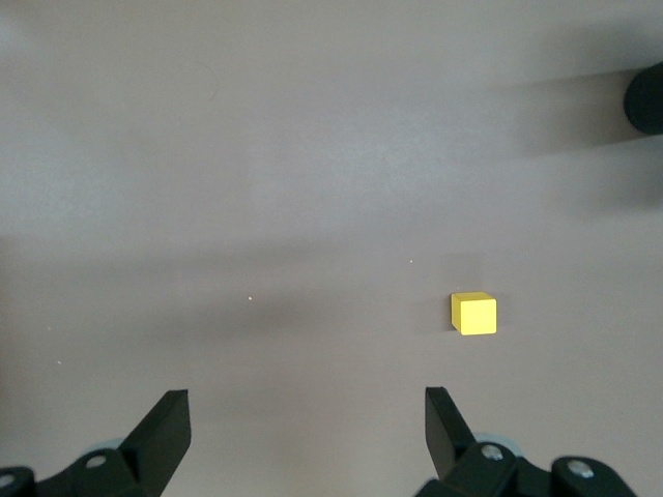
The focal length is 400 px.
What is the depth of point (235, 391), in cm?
62.4
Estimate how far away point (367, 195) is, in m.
0.583
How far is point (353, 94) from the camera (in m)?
0.563
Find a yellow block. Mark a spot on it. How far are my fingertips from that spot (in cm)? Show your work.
Where the fingertips would meet: pixel (307, 396), depth: about 16.4 cm
Yellow block: pixel (472, 308), depth: about 55.7 cm
Ahead = object depth - fingertip depth = 55.7 - 16.4 = 39.3 cm
Right of the fingertips: about 20.4 cm
Down from the fingertips: about 2.1 cm
Straight-line distance = sqrt(ahead^2 + right^2 + down^2) = sqrt(39.3^2 + 20.4^2 + 2.1^2) = 44.3 cm
